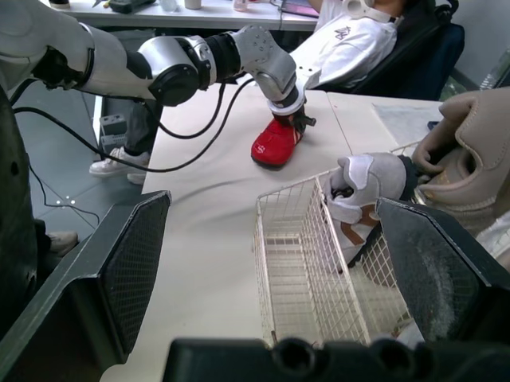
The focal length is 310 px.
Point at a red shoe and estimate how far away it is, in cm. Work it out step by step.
Location: (273, 146)
Edges: (260, 165), (303, 111)
Apparent size = √((303 − 260)² + (165 − 111)²) = 69 px
True size ≈ 12.2 cm
Depth = focal length × true size ÷ apparent size = 310 × 12.2 ÷ 69 = 54.8 cm
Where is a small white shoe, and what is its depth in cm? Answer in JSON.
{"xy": [105, 169], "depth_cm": 136.2}
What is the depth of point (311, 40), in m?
0.99
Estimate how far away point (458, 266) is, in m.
0.07
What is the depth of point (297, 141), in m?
0.57
